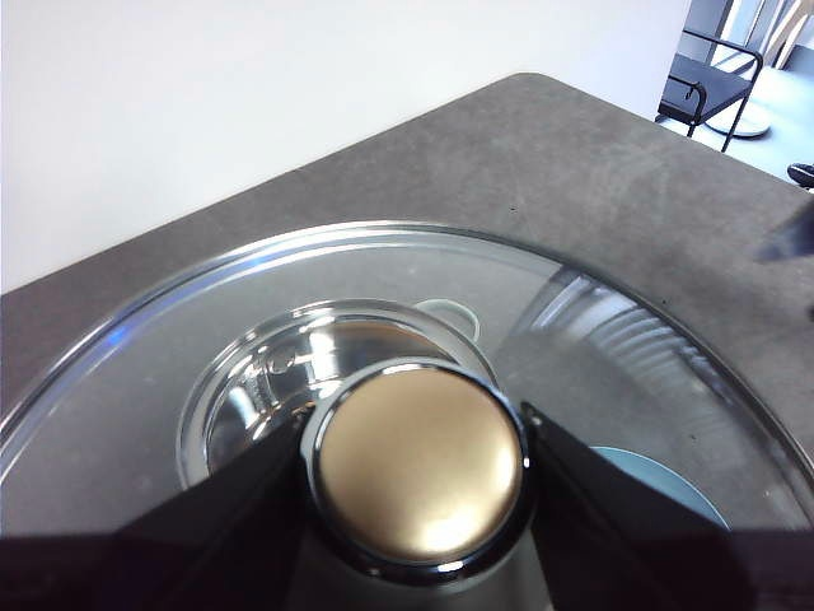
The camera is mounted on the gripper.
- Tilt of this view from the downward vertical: 44°
